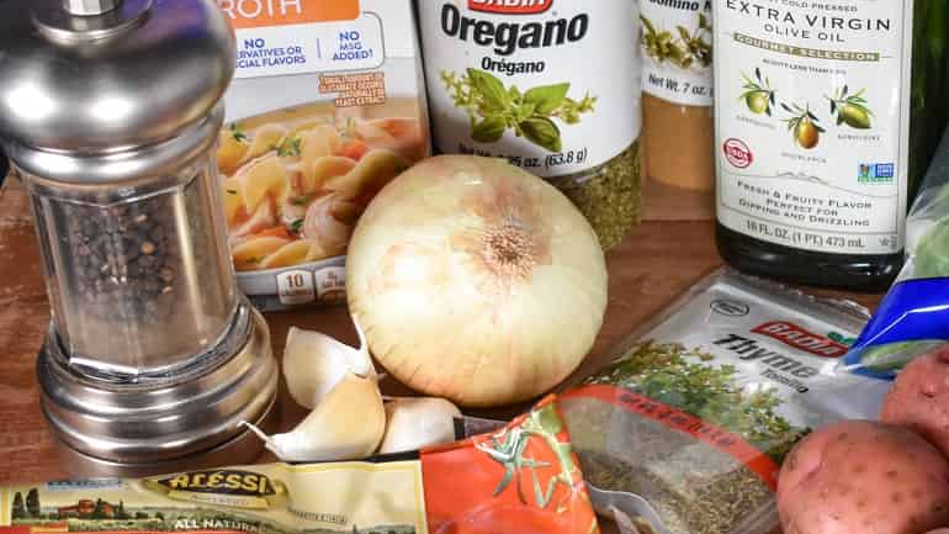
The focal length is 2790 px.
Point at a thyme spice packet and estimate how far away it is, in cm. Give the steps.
Position in the image: (716, 411)
Edges: (598, 508), (852, 305)
Size in pixels = √((852 - 598)² + (508 - 305)²) = 325 px
Physical size ≈ 10.4 cm
Depth = focal length · physical size / size in pixels = 2790 · 10.4 / 325 = 89.3 cm
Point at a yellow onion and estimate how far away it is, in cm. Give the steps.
Position in the image: (475, 283)
Edges: (360, 220), (593, 342)
Size in pixels = √((593 - 360)² + (342 - 220)²) = 263 px
Physical size ≈ 8.3 cm
Depth = focal length · physical size / size in pixels = 2790 · 8.3 / 263 = 88.0 cm
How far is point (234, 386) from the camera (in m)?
0.86
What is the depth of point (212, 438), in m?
0.86
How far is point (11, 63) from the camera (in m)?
0.79
